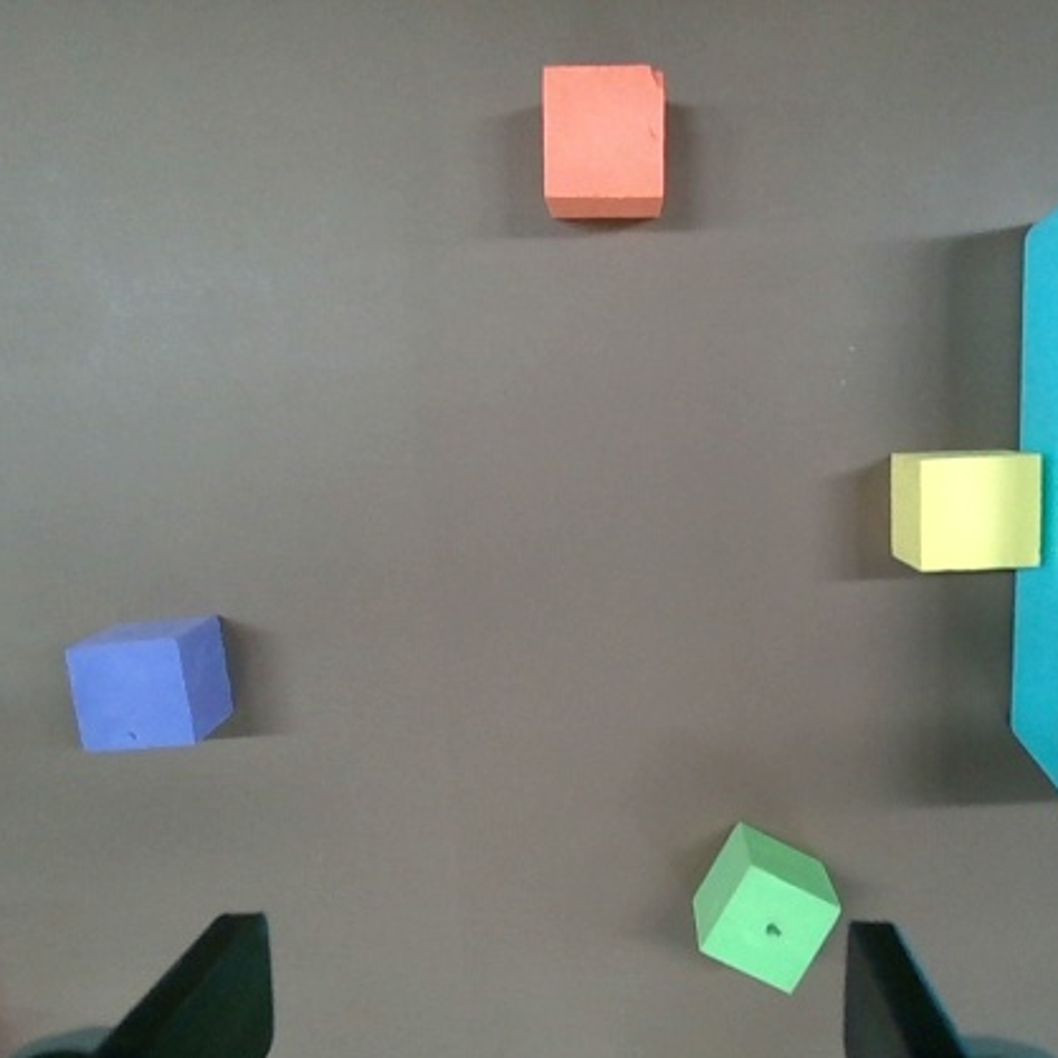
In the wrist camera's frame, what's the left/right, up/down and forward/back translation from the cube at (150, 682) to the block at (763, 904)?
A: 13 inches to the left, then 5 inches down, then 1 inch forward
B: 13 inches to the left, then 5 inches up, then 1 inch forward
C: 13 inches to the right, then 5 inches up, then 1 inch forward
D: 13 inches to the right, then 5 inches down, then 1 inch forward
D
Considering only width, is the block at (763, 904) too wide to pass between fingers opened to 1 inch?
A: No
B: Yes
B
